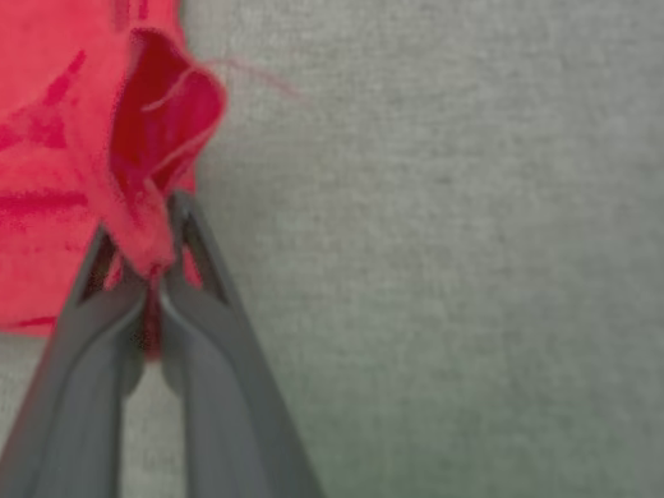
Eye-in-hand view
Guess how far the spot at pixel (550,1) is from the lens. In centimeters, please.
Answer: I'd say 16.3 centimeters.
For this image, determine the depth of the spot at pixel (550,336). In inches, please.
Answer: 5.2 inches or so.
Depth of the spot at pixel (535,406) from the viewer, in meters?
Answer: Around 0.126 meters.
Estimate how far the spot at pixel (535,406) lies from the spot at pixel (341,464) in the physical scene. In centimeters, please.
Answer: Straight line: 3.5 centimeters.
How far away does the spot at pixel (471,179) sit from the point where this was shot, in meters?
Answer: Around 0.141 meters.
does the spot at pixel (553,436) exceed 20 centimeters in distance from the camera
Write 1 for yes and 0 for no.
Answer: 0
